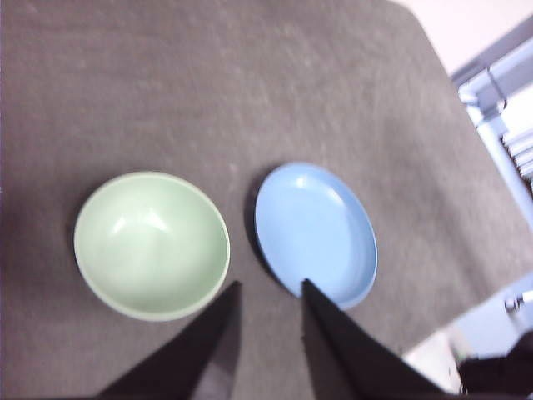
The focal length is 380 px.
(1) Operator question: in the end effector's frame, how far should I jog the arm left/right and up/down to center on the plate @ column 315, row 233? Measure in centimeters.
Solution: Right 5.7 centimetres, down 15.1 centimetres
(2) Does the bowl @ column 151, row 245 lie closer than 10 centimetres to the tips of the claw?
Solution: Nope
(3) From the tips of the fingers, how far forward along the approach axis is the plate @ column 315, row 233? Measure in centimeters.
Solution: 36.0 centimetres
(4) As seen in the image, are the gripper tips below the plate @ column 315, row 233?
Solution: Yep
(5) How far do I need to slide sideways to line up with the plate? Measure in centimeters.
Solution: Right 5.7 centimetres
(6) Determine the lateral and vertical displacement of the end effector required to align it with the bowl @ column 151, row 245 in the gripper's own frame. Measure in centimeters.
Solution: Left 12.2 centimetres, down 10.4 centimetres
